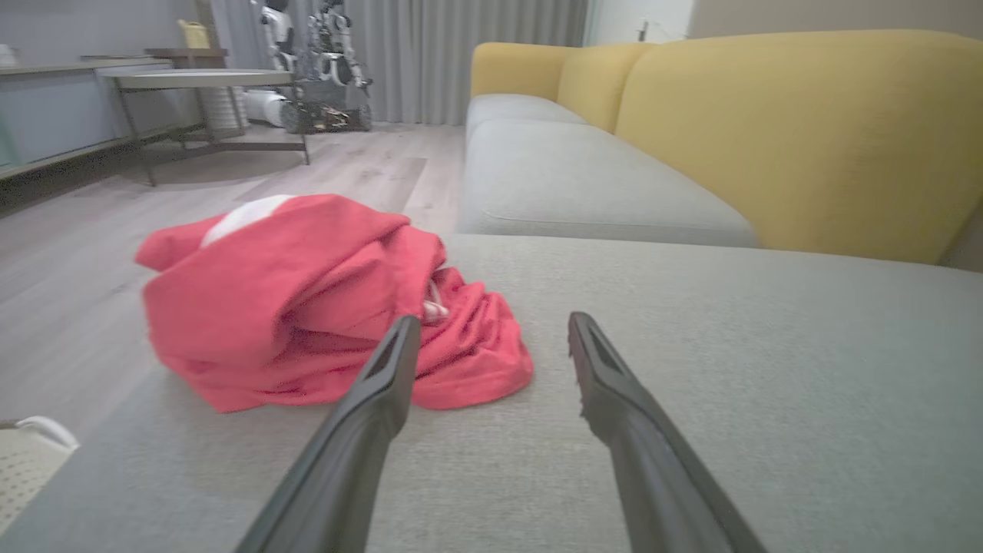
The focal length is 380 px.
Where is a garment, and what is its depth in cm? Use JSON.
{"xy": [308, 300], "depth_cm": 20.4}
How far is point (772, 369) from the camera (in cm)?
27.8
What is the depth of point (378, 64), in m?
3.308
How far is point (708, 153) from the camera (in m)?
0.922
